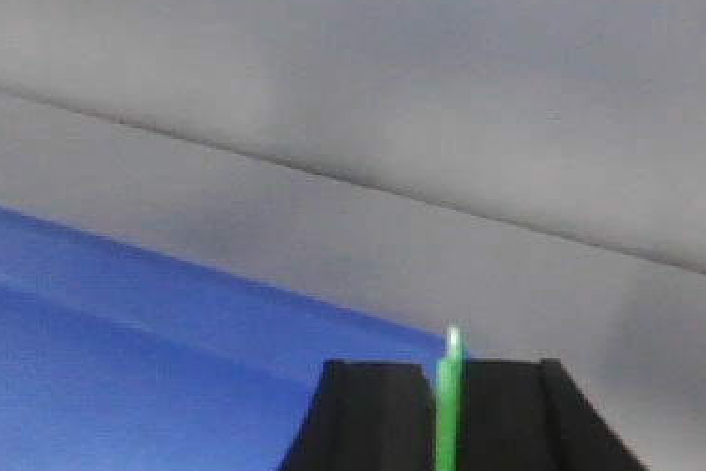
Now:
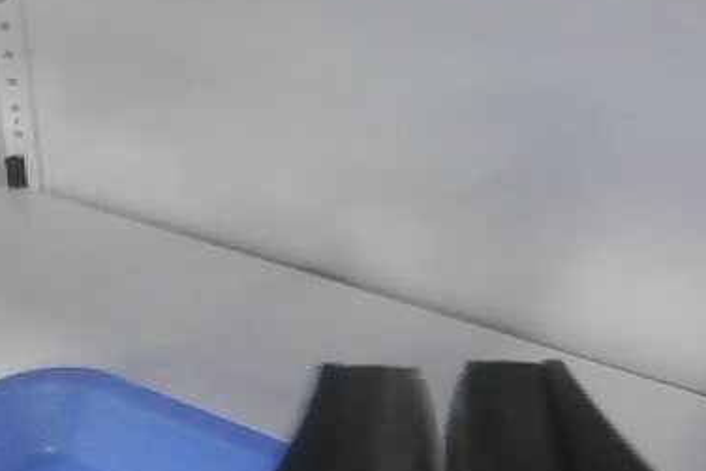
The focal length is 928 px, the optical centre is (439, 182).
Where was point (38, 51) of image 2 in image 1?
out of view
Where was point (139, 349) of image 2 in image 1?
[8, 196]
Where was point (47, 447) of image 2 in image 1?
out of view
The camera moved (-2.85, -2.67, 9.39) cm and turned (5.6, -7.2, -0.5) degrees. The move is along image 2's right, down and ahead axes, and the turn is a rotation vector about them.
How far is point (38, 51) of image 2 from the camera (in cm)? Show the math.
In image 1: out of view, so can't triangulate
Depth ≈ 66.6 cm
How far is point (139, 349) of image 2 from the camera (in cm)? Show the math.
In image 1: (8, 196)
Lens distortion: small
Corrected for the turn = (8, 196) rotated by (-5.6, 7.2, 0.5) degrees = (140, 281)
Disparity in y = 281 − 349 = -68 px
Pixels from centre = 281 − 182 = 99 px
Depth = (focal length × move down − pixels from centre × move ahead) ÷ disparity = (928 × (-2.67) − 99 × 9.39) ÷ (-68) = (-2477.76 − 929.61) ÷ (-68) = -3407.37 ÷ (-68) = 50.1 cm
